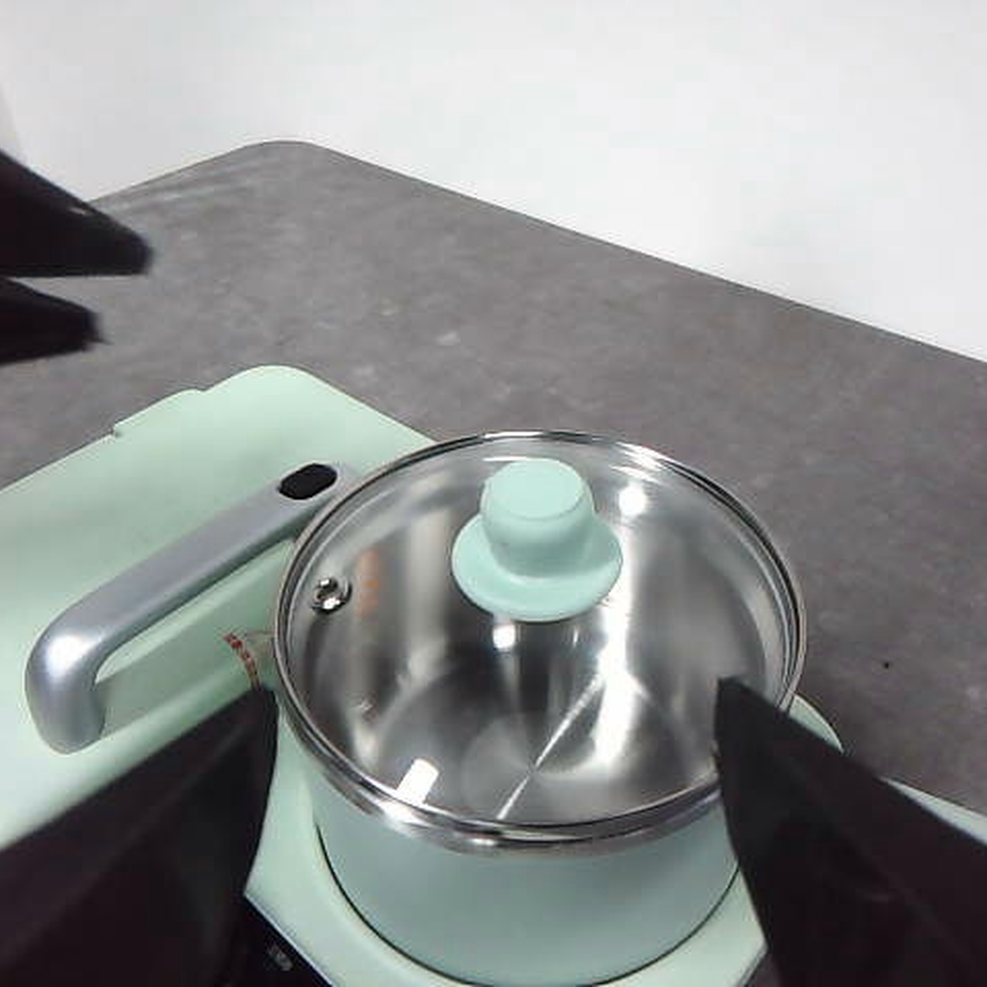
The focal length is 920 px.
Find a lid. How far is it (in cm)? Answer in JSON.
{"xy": [603, 560], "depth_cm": 26.2}
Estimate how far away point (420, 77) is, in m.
0.865
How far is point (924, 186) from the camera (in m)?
0.611
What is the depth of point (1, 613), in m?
0.357
